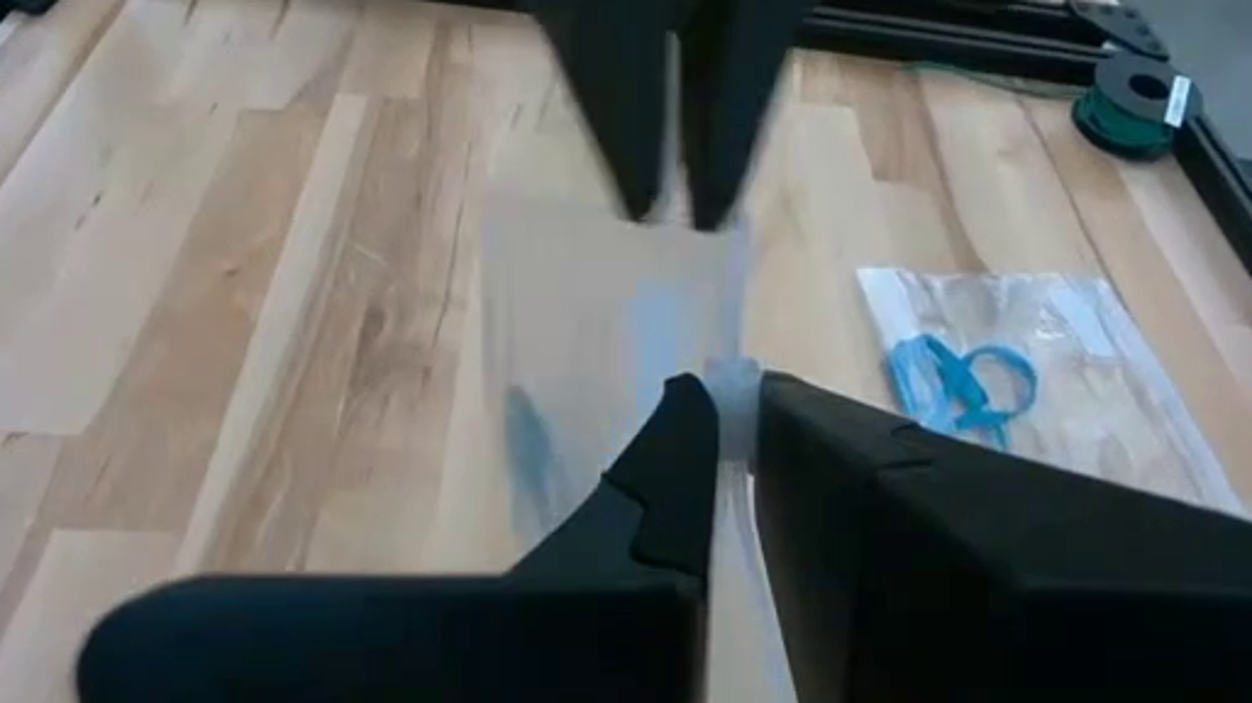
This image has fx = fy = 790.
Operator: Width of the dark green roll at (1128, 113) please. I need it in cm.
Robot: 5.8
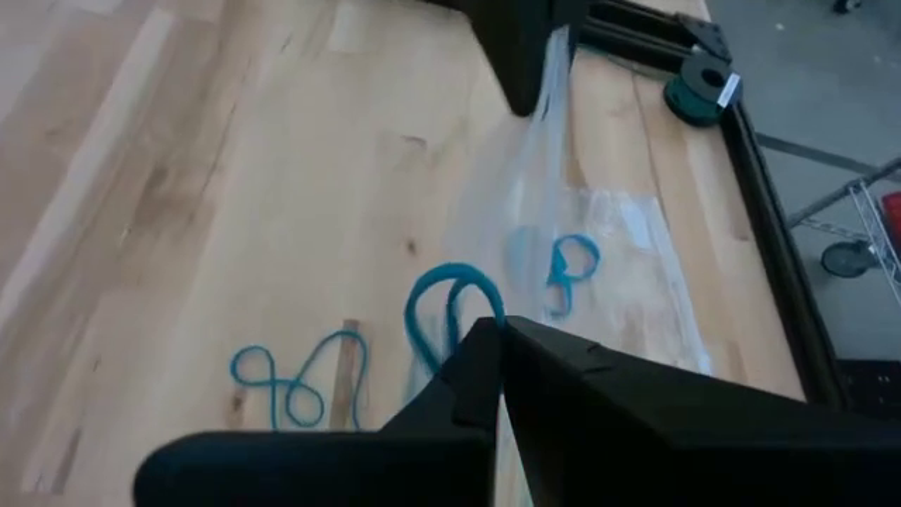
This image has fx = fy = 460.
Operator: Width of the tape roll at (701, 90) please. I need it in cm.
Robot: 7.1
